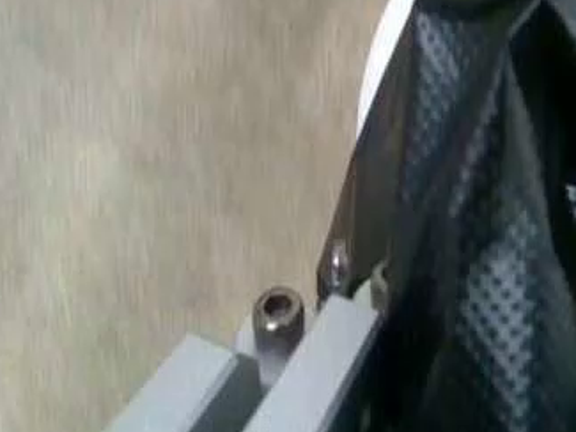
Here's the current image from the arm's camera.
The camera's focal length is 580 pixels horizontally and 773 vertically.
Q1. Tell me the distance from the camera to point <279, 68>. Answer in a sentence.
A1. From the lens, point <279, 68> is about 17.9 inches away.

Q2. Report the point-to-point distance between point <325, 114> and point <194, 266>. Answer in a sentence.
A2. Measured point to point, point <325, 114> and point <194, 266> are 5.5 inches apart.

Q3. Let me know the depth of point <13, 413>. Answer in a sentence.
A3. In camera coordinates, point <13, 413> has a depth of 16.3 inches.

